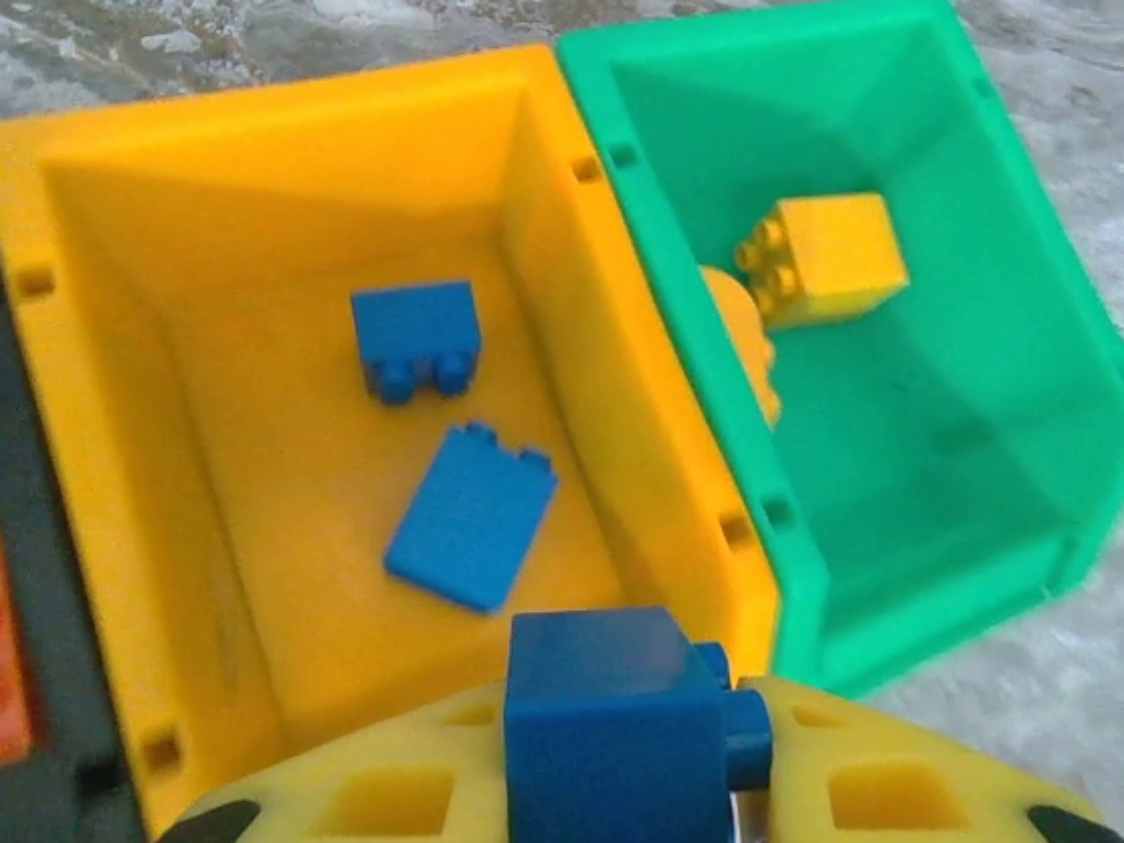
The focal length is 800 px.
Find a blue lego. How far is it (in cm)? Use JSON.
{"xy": [603, 722], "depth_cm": 6.8}
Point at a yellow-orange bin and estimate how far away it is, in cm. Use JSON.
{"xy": [114, 243], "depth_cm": 17.9}
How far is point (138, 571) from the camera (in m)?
0.14
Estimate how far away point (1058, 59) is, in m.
0.34
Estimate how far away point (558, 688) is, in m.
0.07
